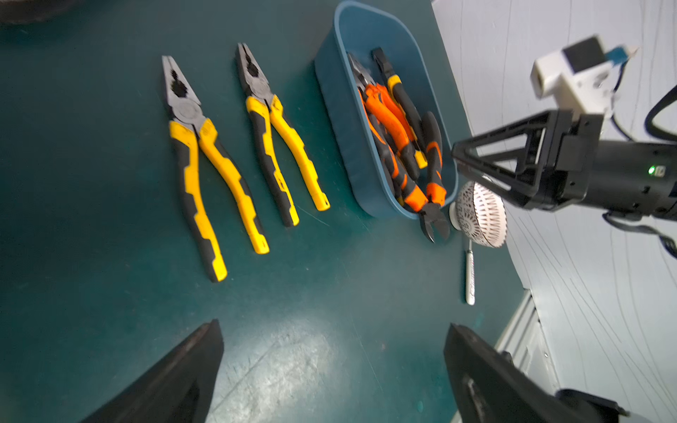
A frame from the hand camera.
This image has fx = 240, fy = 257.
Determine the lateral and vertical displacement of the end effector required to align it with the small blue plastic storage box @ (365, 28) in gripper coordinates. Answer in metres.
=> right: 0.041, up: 0.140
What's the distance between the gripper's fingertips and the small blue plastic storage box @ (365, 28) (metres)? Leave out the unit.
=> 0.343
